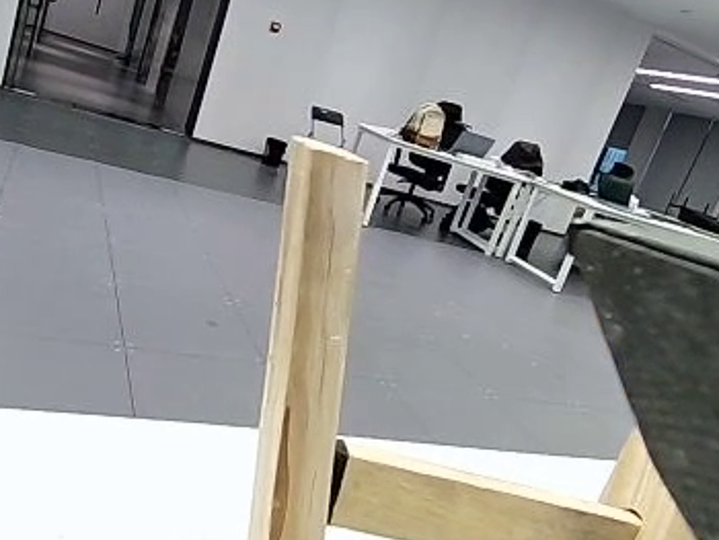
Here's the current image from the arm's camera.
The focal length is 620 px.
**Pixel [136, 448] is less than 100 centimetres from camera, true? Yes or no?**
yes

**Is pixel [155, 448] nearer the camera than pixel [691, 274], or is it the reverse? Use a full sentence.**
Between pixel [691, 274] and pixel [155, 448], the nearer to the camera turns out to be pixel [691, 274].

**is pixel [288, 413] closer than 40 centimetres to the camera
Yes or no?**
yes

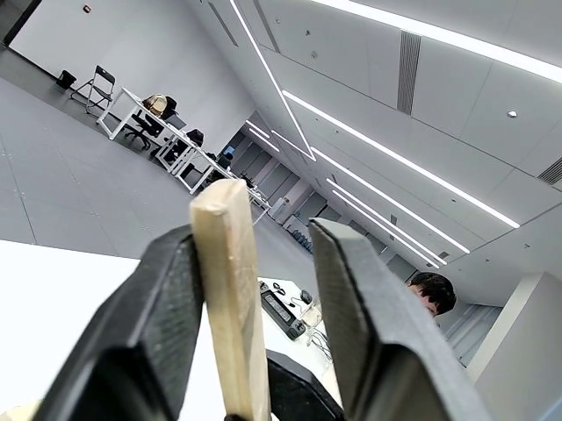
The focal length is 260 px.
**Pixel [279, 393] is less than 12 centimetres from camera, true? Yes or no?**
no

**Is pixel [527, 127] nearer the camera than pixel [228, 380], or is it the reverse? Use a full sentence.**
Between pixel [228, 380] and pixel [527, 127], the nearer to the camera turns out to be pixel [228, 380].

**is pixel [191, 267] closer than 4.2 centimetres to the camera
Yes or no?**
no

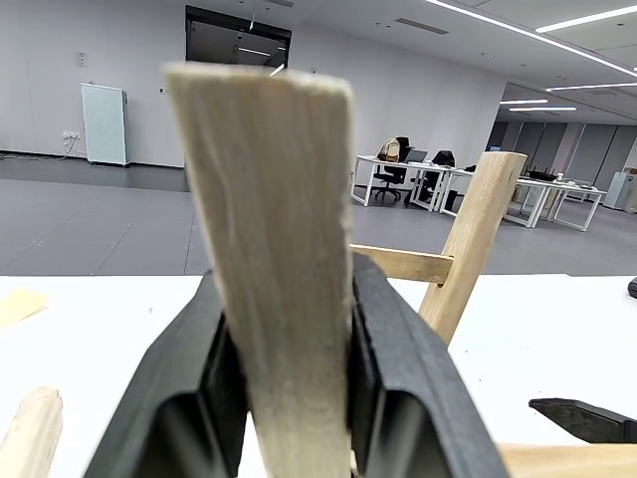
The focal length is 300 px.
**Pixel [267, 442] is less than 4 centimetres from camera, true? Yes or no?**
no

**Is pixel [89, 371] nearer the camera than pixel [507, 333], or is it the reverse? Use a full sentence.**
Between pixel [507, 333] and pixel [89, 371], the nearer to the camera turns out to be pixel [89, 371].

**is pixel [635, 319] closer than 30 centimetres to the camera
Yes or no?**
no

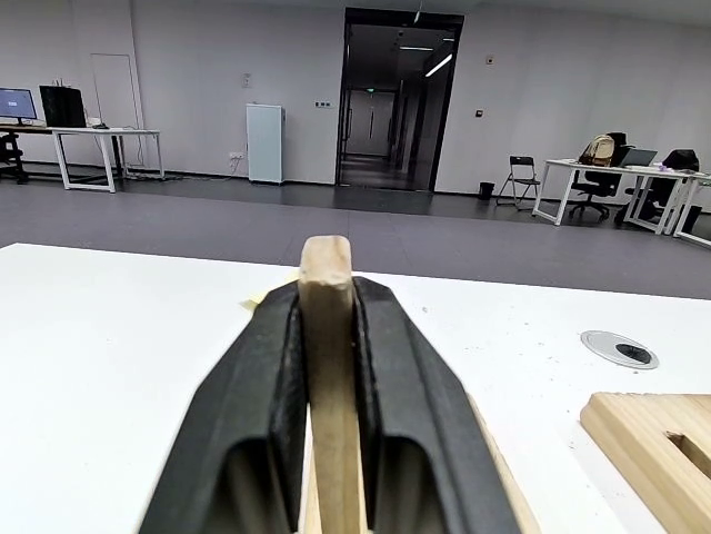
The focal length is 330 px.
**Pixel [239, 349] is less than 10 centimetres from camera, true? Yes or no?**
yes

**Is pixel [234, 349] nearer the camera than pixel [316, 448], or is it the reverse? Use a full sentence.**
Between pixel [316, 448] and pixel [234, 349], the nearer to the camera turns out to be pixel [234, 349].

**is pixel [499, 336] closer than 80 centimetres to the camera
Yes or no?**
yes

